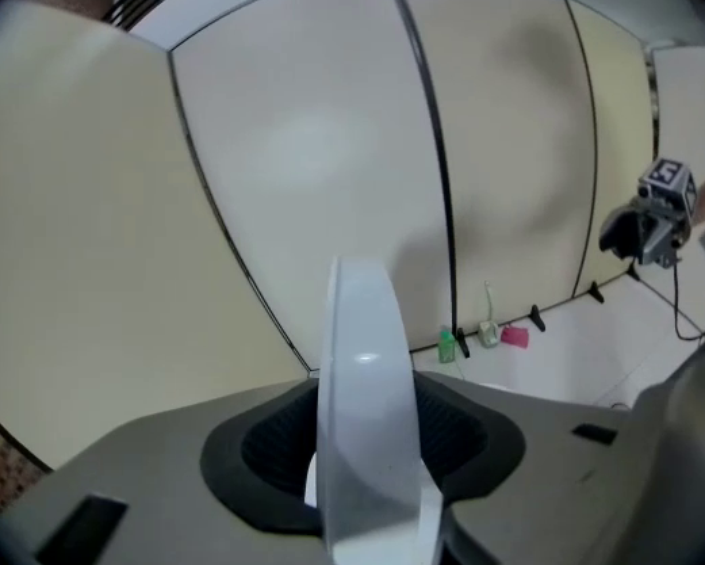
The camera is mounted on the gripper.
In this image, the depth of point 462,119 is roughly 548 millimeters.
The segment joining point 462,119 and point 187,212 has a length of 1000 millimeters.
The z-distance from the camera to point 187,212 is 565 millimeters.
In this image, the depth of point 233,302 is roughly 725 millimeters.
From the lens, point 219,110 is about 530 millimeters away.
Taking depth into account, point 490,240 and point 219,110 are 1197 millimeters apart.
